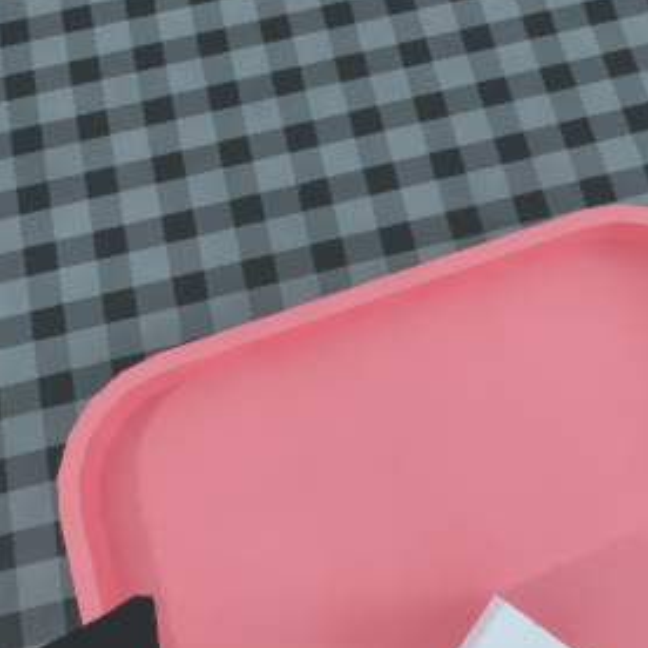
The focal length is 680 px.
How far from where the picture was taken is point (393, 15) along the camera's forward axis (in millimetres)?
272

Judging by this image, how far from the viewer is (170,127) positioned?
270mm

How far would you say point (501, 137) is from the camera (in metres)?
0.245

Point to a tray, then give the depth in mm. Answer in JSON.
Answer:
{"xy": [456, 484], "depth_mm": 202}

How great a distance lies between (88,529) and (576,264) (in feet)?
0.570

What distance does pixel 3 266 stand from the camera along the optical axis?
0.859 feet

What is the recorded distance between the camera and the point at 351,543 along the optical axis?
0.202 meters

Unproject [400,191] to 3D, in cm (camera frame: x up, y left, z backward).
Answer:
(4.6, -2.9, -24.5)

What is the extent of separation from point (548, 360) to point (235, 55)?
165 millimetres

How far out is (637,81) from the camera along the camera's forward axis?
243mm

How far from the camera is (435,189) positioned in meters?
0.243

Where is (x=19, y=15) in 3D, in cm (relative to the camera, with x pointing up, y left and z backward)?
(11.6, 11.2, -30.0)

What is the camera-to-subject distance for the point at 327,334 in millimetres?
228
